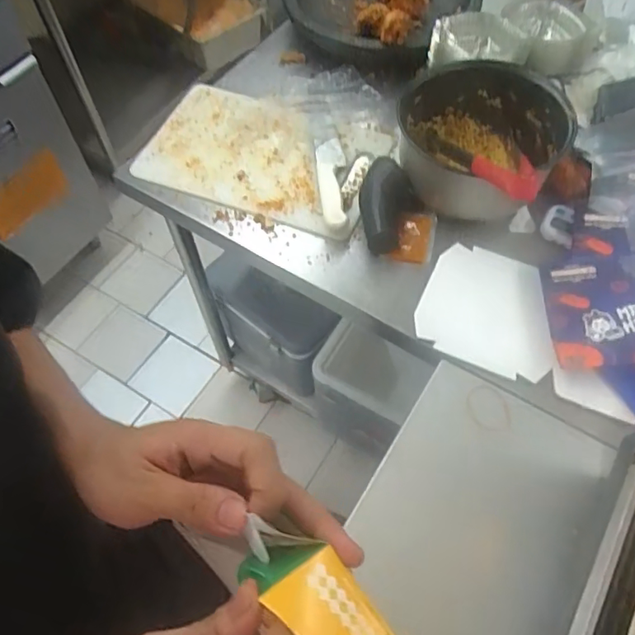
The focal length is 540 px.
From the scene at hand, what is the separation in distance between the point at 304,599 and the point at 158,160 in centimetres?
80.8

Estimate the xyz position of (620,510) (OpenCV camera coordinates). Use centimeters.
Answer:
(25.9, 16.5, 46.6)

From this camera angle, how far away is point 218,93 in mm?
985

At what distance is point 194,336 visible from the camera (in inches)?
68.38

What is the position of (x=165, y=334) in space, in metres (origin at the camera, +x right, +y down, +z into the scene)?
(-0.497, 0.055, 1.779)

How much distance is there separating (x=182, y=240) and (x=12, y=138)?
0.592m

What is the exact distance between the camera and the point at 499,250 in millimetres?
773

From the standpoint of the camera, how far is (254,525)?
0.848 ft

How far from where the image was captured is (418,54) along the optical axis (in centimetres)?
97.0

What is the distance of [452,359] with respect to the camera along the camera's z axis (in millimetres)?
693

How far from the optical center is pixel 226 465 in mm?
285

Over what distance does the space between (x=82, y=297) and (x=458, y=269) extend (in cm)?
151.6

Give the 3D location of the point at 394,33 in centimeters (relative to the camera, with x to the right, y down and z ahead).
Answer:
(13.1, -48.3, 92.6)

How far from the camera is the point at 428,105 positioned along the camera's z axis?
0.886 m

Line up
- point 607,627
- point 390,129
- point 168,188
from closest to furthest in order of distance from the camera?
1. point 607,627
2. point 168,188
3. point 390,129

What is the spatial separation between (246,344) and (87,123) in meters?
1.032

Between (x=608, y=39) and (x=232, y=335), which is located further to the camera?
(x=232, y=335)

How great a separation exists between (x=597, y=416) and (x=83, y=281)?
1732 mm

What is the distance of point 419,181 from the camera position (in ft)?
2.629

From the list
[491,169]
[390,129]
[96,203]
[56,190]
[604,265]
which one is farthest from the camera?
[96,203]

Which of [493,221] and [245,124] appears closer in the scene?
[493,221]

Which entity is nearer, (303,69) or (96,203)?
(303,69)

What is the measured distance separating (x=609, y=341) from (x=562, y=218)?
21.6 centimetres
